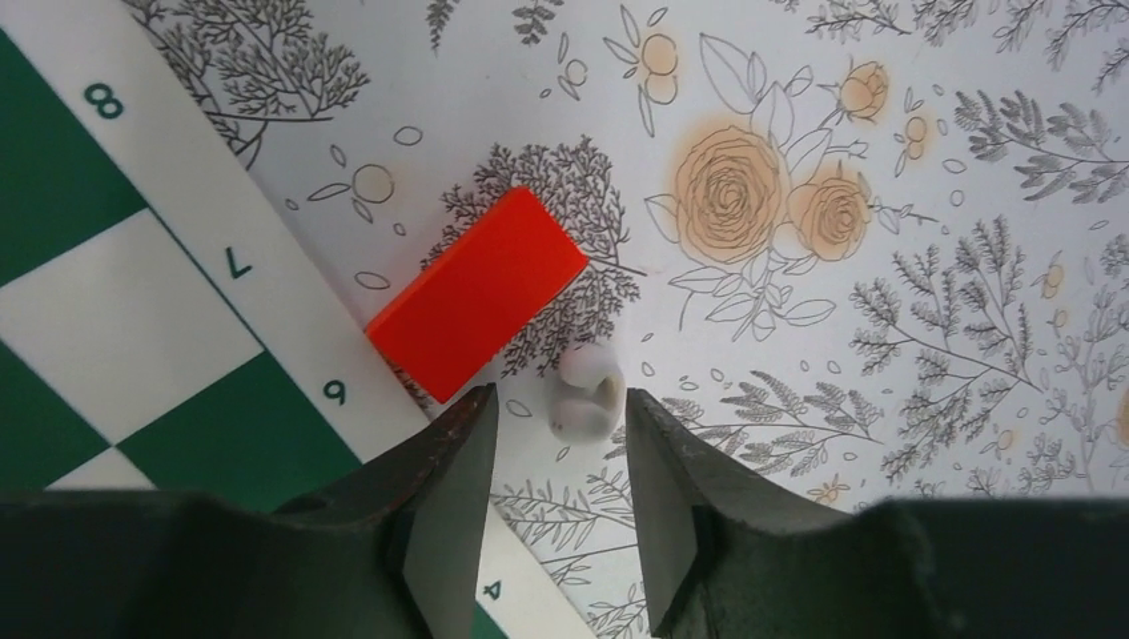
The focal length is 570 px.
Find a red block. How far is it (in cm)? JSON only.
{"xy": [477, 309], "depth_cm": 13.6}
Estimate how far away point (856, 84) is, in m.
0.173
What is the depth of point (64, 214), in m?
0.112
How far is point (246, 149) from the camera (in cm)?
12.1
